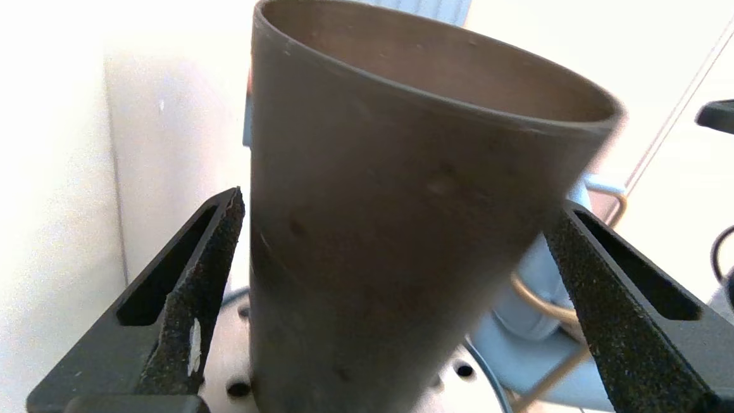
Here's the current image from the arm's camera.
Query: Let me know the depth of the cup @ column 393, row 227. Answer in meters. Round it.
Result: Looks like 0.08 m.
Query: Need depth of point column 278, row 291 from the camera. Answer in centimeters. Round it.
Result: 11 cm, roughly.
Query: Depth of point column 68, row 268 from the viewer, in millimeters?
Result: Maybe 107 mm.
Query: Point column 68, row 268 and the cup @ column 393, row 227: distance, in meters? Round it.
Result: I'd say 0.09 m.
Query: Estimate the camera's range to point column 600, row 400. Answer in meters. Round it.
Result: 0.72 m from the camera.
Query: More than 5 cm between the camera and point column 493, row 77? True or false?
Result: True
